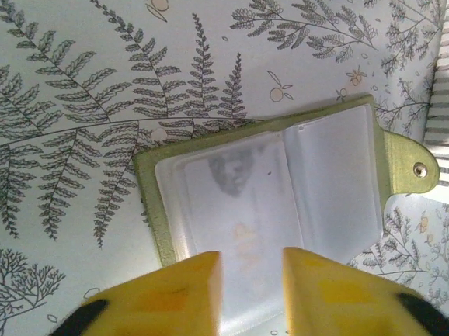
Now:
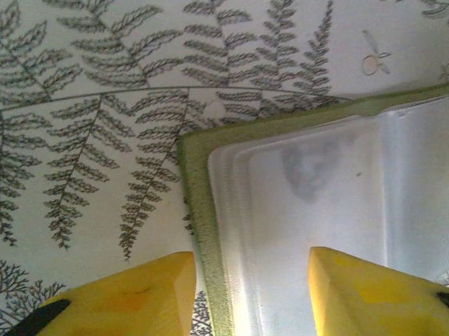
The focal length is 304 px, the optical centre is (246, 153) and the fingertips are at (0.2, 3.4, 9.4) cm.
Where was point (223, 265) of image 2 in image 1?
[174, 248]
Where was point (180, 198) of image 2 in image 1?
[138, 199]
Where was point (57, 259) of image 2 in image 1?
[48, 247]
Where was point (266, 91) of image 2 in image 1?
[196, 118]
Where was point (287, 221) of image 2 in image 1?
[219, 211]
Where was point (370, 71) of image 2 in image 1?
[277, 99]
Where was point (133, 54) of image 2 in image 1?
[97, 101]
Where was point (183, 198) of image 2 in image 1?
[140, 199]
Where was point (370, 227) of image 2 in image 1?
[285, 213]
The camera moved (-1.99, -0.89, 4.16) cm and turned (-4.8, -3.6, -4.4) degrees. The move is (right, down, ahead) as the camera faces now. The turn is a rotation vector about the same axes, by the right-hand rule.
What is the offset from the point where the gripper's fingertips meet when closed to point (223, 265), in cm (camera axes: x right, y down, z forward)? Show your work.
Same point in image 1: (174, 248)
Lens distortion: small
With the camera's turn undone = (174, 248) rotated by (4.8, 3.6, 4.4) degrees = (189, 215)
Shift in y = 215 - 265 = -50 px
Pixels from centre = 215 - 153 = 62 px
Depth = (focal length * move down - pixels from centre * move ahead) / shift = (304 * (-0.89) - 62 * 4.16) / (-50) = (-270.56 - 257.92) / (-50) = -528.48 / (-50) = 10.6 cm
Right of the camera = (x - centre x) * depth / focal length = (223 - 246) * 10.6 / 304 = -0.8 cm
Down from the camera = (y - centre y) * depth / focal length = (265 - 153) * 10.6 / 304 = 3.9 cm
From the fingertips = (right, down, depth) - fingertips = (-0.8, 3.9, 10.6) - (0.2, 3.4, 9.4) = (-1.0, 0.5, 1.2) cm
Between the fingers? maybe
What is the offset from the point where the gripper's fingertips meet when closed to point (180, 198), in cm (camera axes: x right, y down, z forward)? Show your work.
Same point in image 1: (138, 199)
Lens distortion: small
With the camera's turn undone = (138, 199) rotated by (4.8, 3.6, 4.4) degrees = (158, 165)
Shift in y = 165 - 198 = -33 px
Pixels from centre = 165 - 153 = 12 px
Depth = (focal length * move down - pixels from centre * move ahead) / shift = (304 * (-0.89) - 12 * 4.16) / (-33) = (-270.56 - 49.92) / (-33) = -320.48 / (-33) = 9.7 cm
Right of the camera = (x - centre x) * depth / focal length = (180 - 246) * 9.7 / 304 = -2.1 cm
Down from the camera = (y - centre y) * depth / focal length = (198 - 153) * 9.7 / 304 = 1.4 cm
From the fingertips = (right, down, depth) - fingertips = (-2.1, 1.4, 9.7) - (0.2, 3.4, 9.4) = (-2.3, -2.0, 0.3) cm
Between the fingers? maybe
